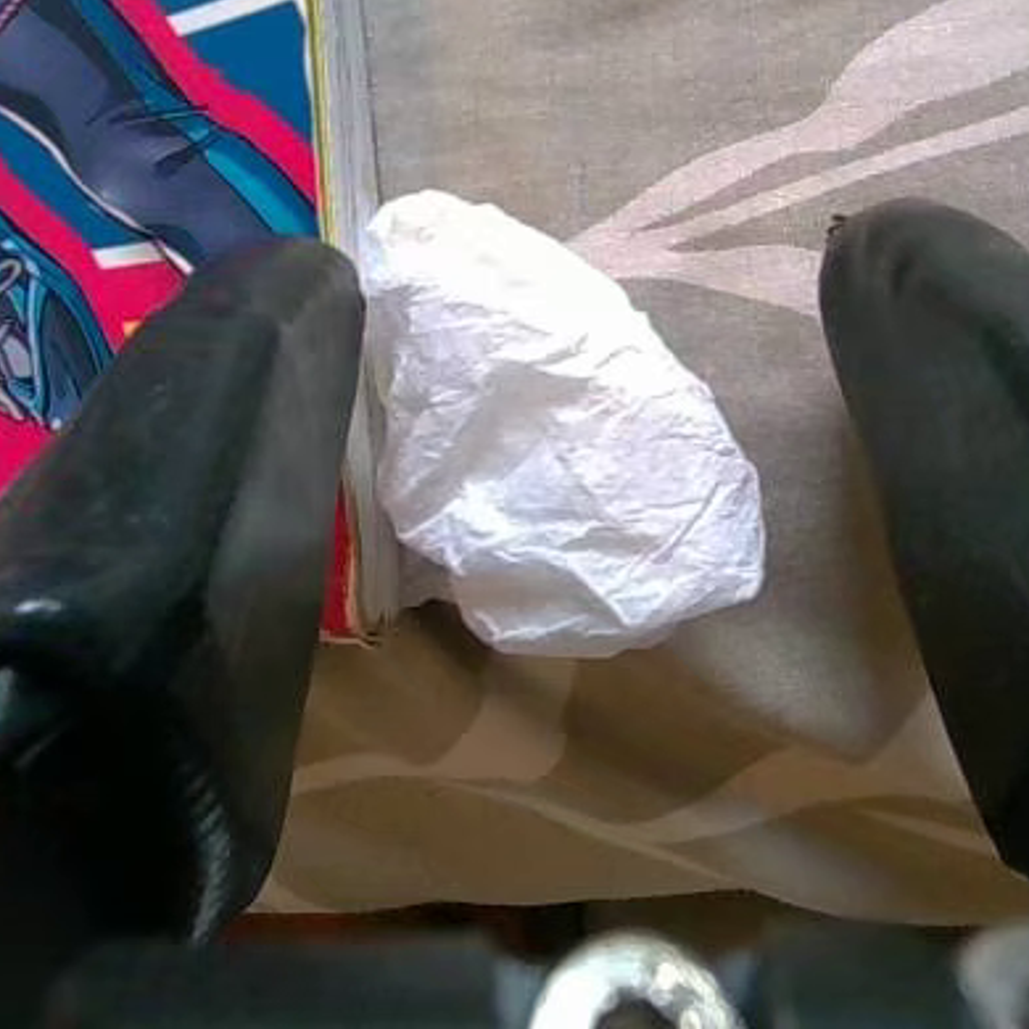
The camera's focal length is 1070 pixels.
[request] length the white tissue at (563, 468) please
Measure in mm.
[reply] Around 51 mm.
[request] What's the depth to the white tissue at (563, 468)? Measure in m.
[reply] Around 0.10 m.
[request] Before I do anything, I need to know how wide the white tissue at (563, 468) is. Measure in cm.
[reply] Around 3 cm.
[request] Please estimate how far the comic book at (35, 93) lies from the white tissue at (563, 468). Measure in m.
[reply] Around 0.08 m.
